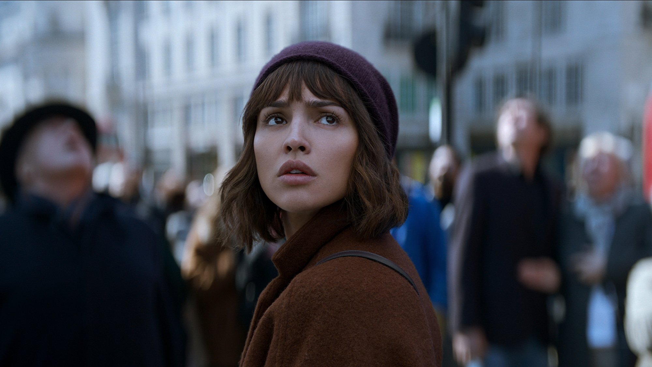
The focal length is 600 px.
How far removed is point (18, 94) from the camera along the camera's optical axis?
13281 mm

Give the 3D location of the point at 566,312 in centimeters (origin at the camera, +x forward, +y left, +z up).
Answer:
(392, -158, -85)

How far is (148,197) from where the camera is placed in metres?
12.4

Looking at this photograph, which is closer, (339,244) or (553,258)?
(339,244)

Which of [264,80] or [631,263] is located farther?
[631,263]

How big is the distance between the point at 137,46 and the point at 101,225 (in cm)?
2160

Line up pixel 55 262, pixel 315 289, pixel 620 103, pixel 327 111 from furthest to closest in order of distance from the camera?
pixel 620 103
pixel 55 262
pixel 327 111
pixel 315 289

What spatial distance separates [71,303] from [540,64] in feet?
56.1

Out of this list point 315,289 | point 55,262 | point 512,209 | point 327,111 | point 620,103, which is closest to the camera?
point 315,289

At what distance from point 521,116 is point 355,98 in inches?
107

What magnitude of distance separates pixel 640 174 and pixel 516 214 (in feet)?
30.8

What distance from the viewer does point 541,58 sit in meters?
17.2

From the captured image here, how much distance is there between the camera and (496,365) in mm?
3709

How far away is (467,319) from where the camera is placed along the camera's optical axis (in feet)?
12.1

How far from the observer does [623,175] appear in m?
4.22

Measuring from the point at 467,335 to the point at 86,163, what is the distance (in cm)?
243

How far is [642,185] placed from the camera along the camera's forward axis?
955cm

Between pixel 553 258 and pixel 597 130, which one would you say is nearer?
pixel 553 258

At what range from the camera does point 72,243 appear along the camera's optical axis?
2.44m

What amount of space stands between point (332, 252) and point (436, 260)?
3023 millimetres

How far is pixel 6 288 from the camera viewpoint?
2.25 metres

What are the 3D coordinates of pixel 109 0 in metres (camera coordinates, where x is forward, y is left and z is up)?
(23.70, 8.63, 7.27)

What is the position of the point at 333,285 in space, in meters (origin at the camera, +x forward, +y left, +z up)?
(1.10, -0.01, -0.19)
